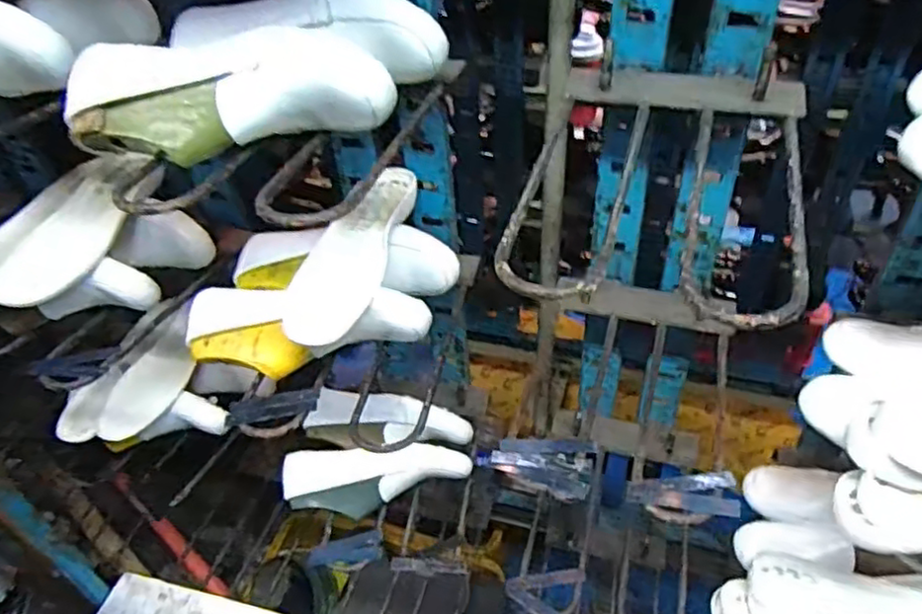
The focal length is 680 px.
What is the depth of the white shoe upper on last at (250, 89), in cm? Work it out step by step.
Edges: (63, 116), (395, 83)
True size ≈ 24.8 cm
Size in the image = √((395 - 63)² + (116 - 83)²) = 334 px
Distance = focal length · true size / size in the image = 680 · 24.8 / 334 = 50.5 cm
